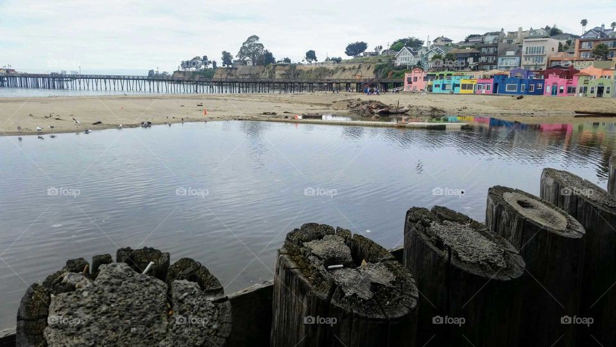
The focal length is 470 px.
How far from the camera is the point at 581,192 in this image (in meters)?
3.99

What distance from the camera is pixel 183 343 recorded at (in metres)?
2.12

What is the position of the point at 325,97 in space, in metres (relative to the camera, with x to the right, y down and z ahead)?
(2.76, -11.81, 73.25)

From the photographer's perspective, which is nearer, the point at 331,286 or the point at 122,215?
the point at 331,286

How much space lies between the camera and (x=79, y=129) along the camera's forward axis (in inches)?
1038

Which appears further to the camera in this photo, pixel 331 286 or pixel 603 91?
pixel 603 91

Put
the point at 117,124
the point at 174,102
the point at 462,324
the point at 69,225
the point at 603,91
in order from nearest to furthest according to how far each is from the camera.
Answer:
the point at 462,324
the point at 69,225
the point at 117,124
the point at 174,102
the point at 603,91

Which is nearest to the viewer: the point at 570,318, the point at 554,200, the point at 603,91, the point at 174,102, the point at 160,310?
the point at 160,310

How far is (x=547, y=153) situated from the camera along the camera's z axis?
24188 millimetres

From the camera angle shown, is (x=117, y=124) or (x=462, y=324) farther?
(x=117, y=124)

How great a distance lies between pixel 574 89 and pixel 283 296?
292 ft

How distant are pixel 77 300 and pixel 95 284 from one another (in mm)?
118

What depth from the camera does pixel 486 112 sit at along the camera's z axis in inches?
2133

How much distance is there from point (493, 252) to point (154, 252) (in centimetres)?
206

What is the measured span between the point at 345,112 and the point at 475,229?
48.3m

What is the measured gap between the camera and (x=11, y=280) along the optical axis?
7.40 metres

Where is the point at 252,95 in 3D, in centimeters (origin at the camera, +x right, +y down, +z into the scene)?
(-917, -1289, 7731)

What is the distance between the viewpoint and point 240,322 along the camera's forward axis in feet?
9.84

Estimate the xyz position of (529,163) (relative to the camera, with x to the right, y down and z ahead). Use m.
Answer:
(9.83, -0.44, 20.73)

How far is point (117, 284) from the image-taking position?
2385mm

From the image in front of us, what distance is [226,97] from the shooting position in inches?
2697

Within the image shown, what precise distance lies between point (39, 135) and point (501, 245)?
2547 cm

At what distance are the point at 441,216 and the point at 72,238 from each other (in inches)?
325
